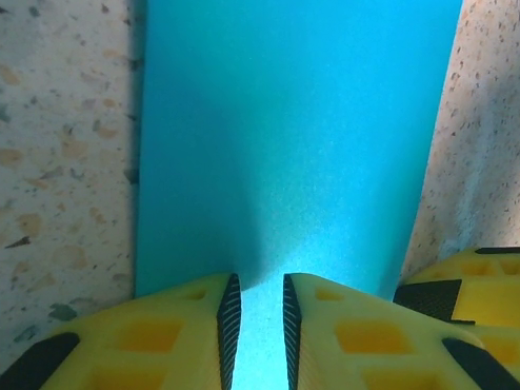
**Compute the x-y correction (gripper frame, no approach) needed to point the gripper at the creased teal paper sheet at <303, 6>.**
It's 0.008 m to the right and 0.059 m up.

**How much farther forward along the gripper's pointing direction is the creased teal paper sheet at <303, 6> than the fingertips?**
About 0.018 m along the axis.

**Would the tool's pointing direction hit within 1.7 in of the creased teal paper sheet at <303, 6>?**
nope

